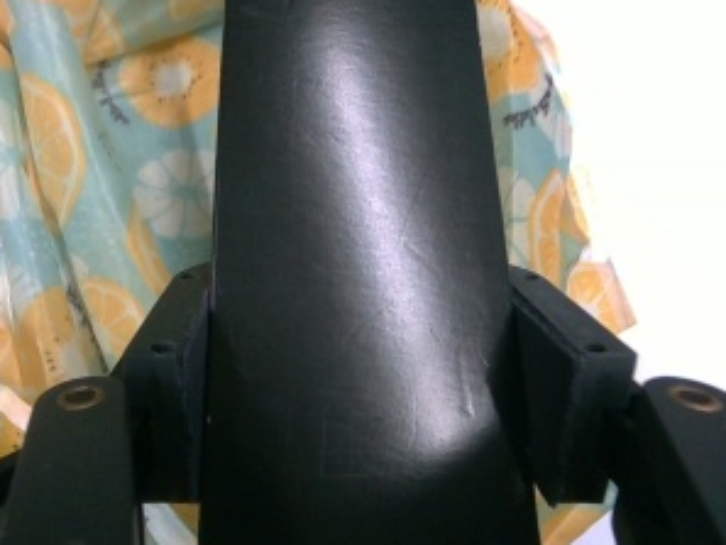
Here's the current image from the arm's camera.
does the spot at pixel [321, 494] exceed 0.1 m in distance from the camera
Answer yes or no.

no

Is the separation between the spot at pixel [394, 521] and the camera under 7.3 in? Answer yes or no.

yes

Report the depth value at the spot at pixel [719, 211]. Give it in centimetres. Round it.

about 29 cm

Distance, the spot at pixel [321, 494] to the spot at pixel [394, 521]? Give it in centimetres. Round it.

about 1 cm

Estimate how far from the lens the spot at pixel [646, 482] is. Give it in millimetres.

about 68 mm

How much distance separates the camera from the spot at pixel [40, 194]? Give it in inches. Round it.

about 6 in

